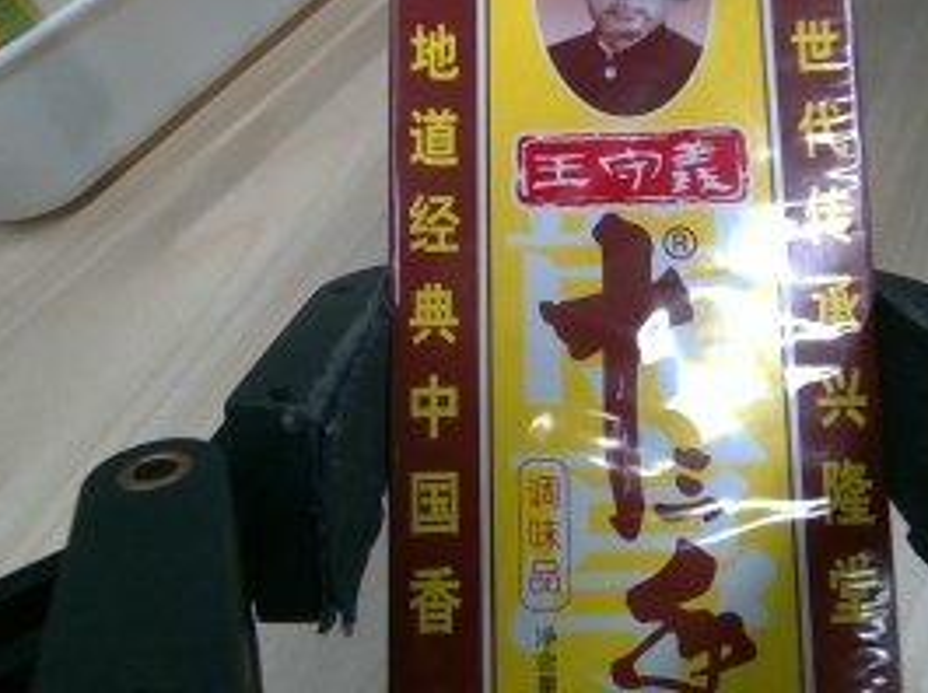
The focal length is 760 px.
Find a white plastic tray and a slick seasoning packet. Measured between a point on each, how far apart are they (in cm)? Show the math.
White plastic tray: at (15, 134), depth: about 17.2 cm
Slick seasoning packet: at (639, 488), depth: about 7.7 cm
Gap across the image: about 14.3 cm
Depth gap = 17.2 - 7.7 = 9.5 cm
Straight-line distance = sqrt(gap across the image^2 + depth gap^2) = sqrt(14.3^2 + 9.5^2) = 17.2 cm
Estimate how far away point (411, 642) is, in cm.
7.4
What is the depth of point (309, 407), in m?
0.062
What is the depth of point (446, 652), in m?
0.074
